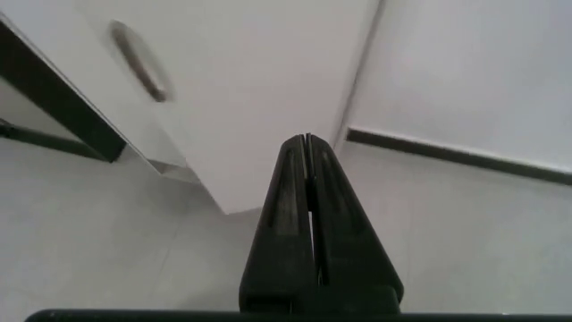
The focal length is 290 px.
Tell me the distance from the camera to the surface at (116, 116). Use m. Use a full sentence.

In this image, the depth of the surface at (116, 116) is roughly 0.777 meters.

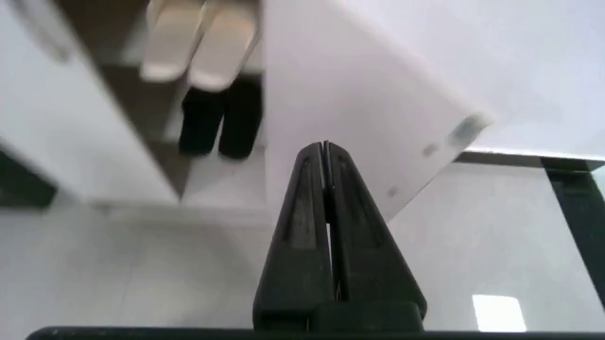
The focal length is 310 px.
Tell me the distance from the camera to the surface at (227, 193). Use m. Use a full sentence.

In this image, the depth of the surface at (227, 193) is roughly 1.056 meters.

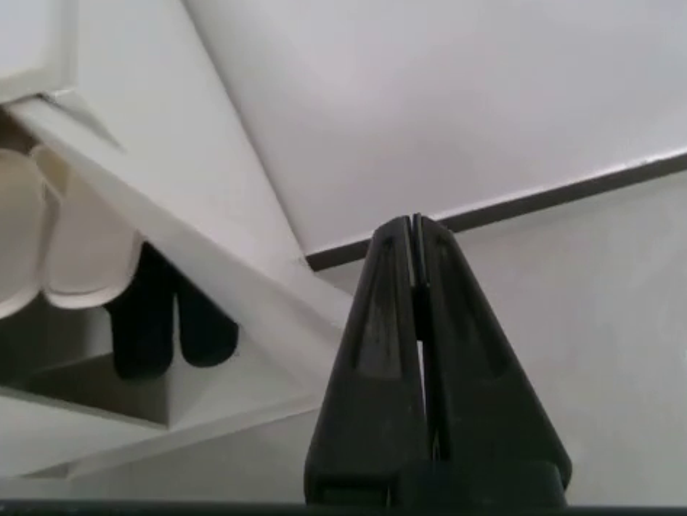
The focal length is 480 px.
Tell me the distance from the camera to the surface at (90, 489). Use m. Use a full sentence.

In this image, the depth of the surface at (90, 489) is roughly 1.063 meters.

